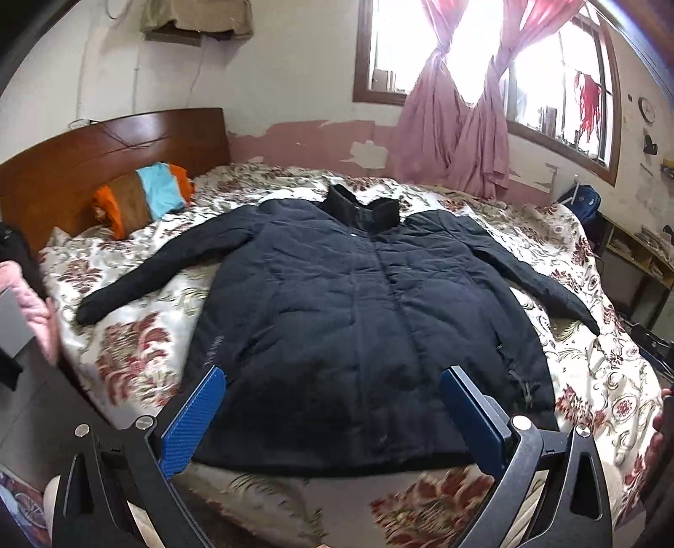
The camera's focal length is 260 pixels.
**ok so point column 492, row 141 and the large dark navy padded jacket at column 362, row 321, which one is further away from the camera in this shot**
point column 492, row 141

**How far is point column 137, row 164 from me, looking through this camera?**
0.841 metres

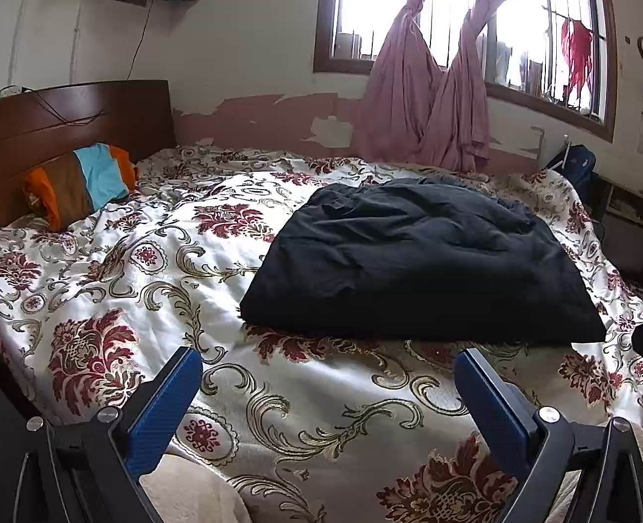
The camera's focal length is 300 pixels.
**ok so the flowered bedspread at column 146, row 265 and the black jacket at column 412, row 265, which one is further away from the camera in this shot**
the flowered bedspread

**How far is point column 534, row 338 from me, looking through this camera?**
0.327 metres

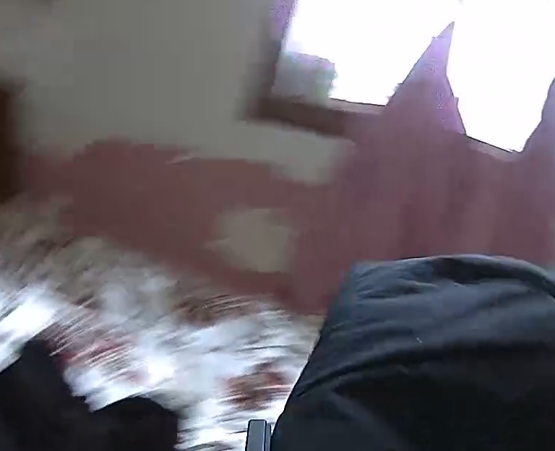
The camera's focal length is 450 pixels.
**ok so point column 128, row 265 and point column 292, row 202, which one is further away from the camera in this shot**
point column 292, row 202

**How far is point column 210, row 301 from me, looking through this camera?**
0.860 metres

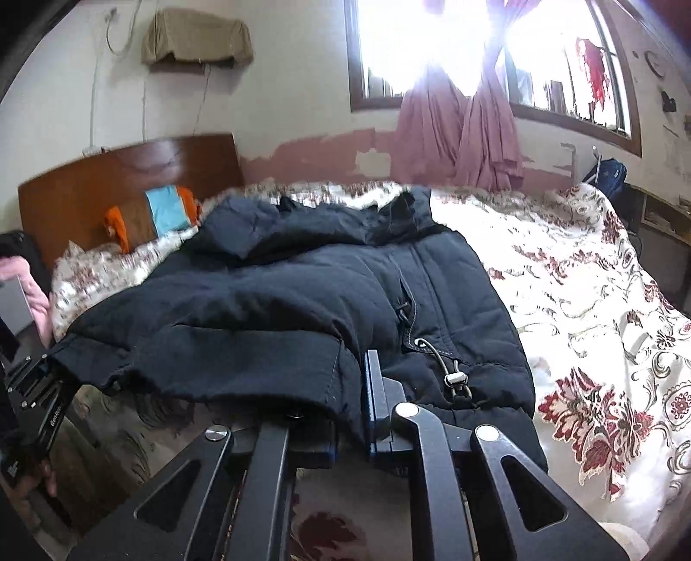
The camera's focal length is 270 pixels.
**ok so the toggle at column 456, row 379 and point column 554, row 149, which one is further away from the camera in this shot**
point column 554, row 149

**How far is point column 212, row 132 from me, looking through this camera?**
1.362 metres

